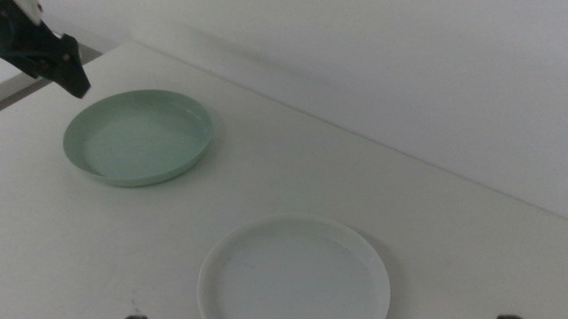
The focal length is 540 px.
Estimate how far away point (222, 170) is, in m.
0.665
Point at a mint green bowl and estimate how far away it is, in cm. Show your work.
Pixel: (139, 136)
Opposite edges: (63, 138), (210, 138)
Apparent size = 210 - 63 = 147 px
Real size ≈ 17.9 cm
Depth = focal length * real size / apparent size = 540 * 17.9 / 147 = 65.8 cm
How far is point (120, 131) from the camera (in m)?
0.706
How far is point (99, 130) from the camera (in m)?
0.706
